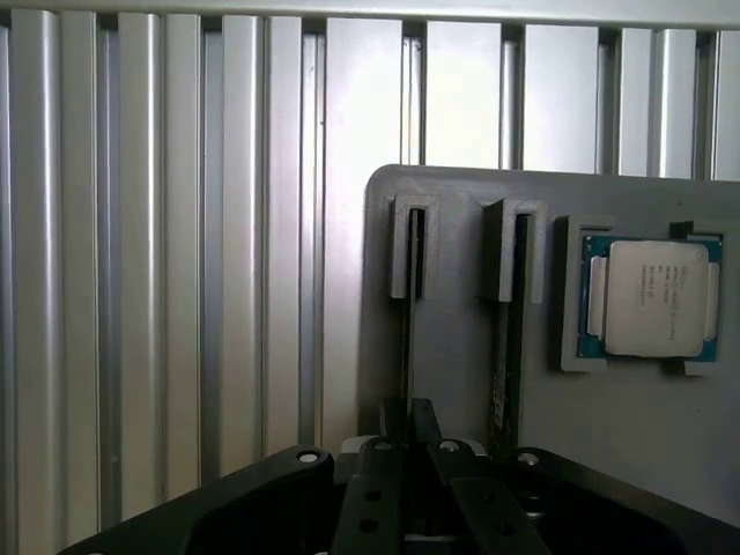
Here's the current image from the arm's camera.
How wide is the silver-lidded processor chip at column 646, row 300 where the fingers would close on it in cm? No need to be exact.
4 cm.

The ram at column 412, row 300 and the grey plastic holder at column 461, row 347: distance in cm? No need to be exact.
4 cm.

